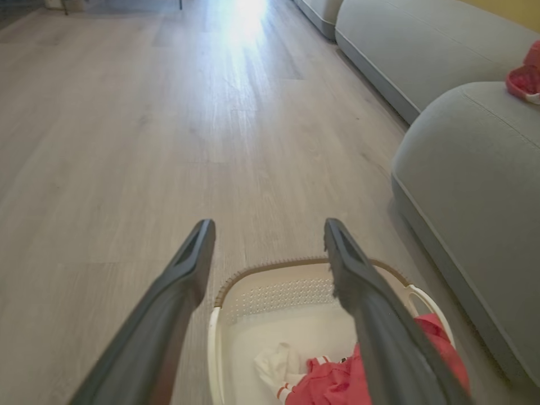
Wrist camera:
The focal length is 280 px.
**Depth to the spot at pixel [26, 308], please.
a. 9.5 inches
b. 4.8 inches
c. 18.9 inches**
c

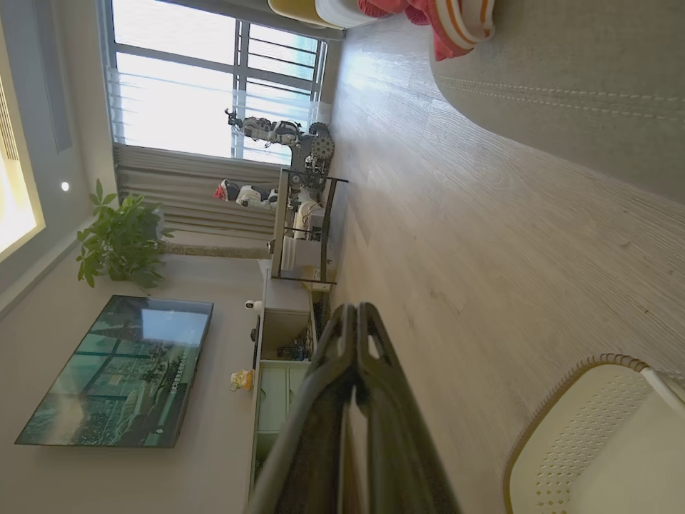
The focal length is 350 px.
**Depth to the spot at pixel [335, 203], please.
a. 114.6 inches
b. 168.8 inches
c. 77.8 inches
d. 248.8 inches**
a

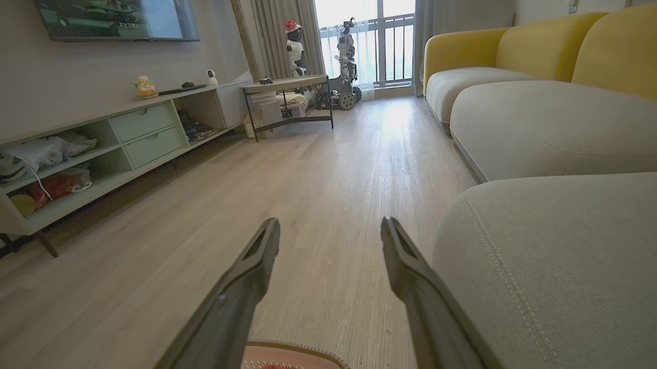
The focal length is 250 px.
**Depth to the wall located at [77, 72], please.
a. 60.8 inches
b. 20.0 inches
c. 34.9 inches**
a

